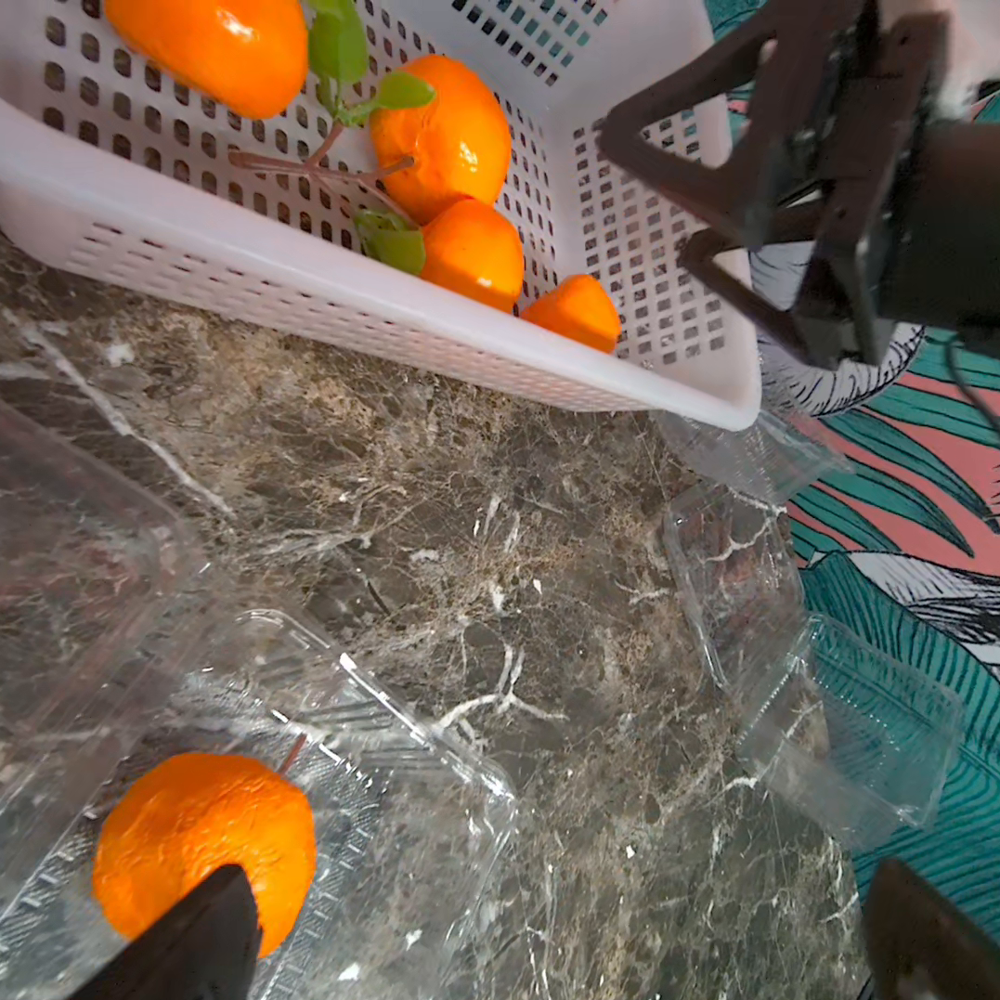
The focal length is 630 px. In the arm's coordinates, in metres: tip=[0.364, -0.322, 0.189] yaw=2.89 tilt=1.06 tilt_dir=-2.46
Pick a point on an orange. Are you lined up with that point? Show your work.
Orange: at (208, 810)
Spot straight below the gripper: (238, 832)
Error right in the picture ≈ -0.008 m
Error up in the picture ≈ 0.005 m
Picture right, in the arm's axes = (cos(yaw), sin(yaw)) = (cos(2.89), sin(2.89)) = (-0.969, 0.249)
Picture up, in the arm's axes = (-sin(yaw), cos(yaw)) = (-0.249, -0.969)
Move = error right × picture right + error up × picture up = -0.008 × (-0.969, 0.249) + 0.005 × (-0.249, -0.969) = (0.007, -0.007) m
Target = tip + move = (0.364, -0.322) + (0.007, -0.007) = (0.371, -0.329) m
Length of the move = √(0.007² + (-0.007)²) = 0.010 m
Lined up (within 0.02 m)? 0.010 < 0.02, so yes
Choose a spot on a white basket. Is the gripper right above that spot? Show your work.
White basket: at (22, 44)
Spot straight below the gripper: (238, 832)
Error right in the picture ≈ -0.088 m
Error up in the picture ≈ 0.224 m
Picture right, in the arm's axes = (cos(yaw), sin(yaw)) = (cos(2.89), sin(2.89)) = (-0.969, 0.249)
Picture up, in the arm's axes = (-sin(yaw), cos(yaw)) = (-0.249, -0.969)
Move = error right × picture right + error up × picture up = -0.088 × (-0.969, 0.249) + 0.224 × (-0.249, -0.969) = (0.029, -0.239) m
Target = tip + move = (0.364, -0.322) + (0.029, -0.239) = (0.393, -0.561) m
Length of the move = √(0.029² + (-0.239)²) = 0.241 m
Lined up (within 0.02 m)? 0.241 ≥ 0.02, so no
